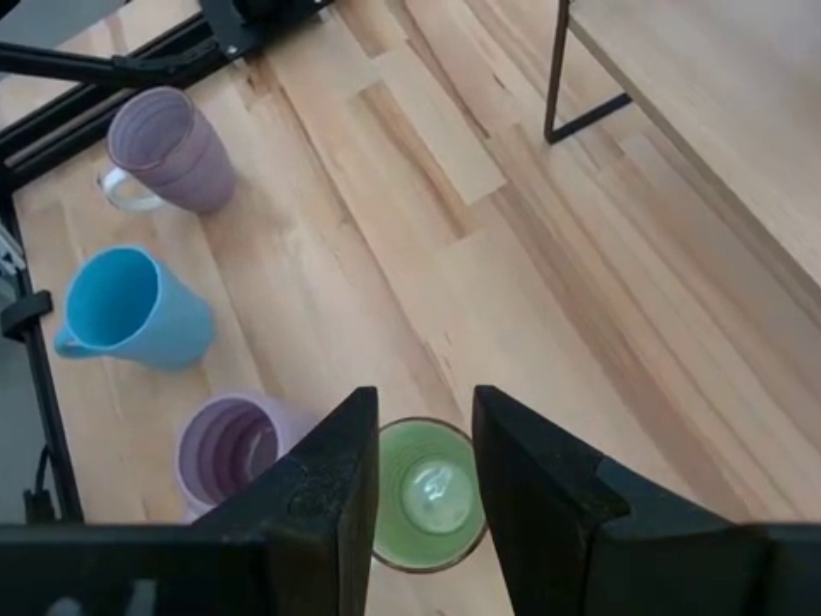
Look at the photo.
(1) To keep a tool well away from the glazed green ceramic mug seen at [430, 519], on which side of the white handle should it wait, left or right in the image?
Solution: Left.
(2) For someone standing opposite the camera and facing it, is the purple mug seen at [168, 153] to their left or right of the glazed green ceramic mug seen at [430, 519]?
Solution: Right.
